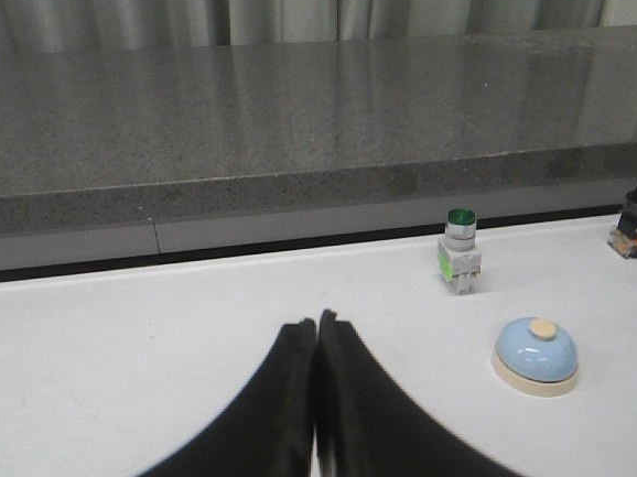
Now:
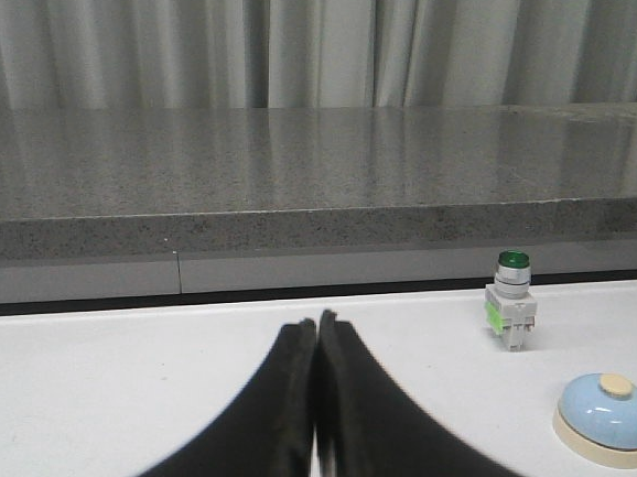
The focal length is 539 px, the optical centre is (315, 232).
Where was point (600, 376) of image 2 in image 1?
[530, 320]
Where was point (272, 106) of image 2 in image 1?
[236, 43]
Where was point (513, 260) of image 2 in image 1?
[460, 218]
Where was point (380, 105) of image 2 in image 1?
[345, 38]
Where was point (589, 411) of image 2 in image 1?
[520, 351]
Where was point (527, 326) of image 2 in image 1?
[473, 273]
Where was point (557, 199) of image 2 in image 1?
[504, 152]
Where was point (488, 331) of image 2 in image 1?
[440, 277]
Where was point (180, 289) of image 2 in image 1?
[158, 249]
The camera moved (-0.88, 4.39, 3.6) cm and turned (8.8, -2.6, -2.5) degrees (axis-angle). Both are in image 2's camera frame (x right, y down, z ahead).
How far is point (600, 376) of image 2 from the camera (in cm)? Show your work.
Same point in image 1: (530, 320)
Lens distortion: small
With the camera's turn undone = (530, 320) rotated by (-8.8, 2.6, 2.5) degrees = (562, 421)
Disparity in y = 421 - 376 = 45 px
Pixels from centre = 421 - 232 = 189 px
Depth = (focal length * move down - pixels from centre * move ahead) / disparity = (539 * 4.39 - 189 * 3.6) / 45 = (2366.21 - 680.4) / 45 = 1685.81 / 45 = 37.5 cm
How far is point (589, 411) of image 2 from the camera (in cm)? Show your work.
Same point in image 1: (520, 351)
Lens distortion: small
With the camera's turn undone = (520, 351) rotated by (-8.8, 2.6, 2.5) degrees = (552, 455)
Disparity in y = 455 - 411 = 44 px
Pixels from centre = 455 - 232 = 223 px
Depth = (focal length * move down - pixels from centre * move ahead) / disparity = (539 * 4.39 - 223 * 3.6) / 44 = (2366.21 - 802.8) / 44 = 1563.41 / 44 = 35.5 cm
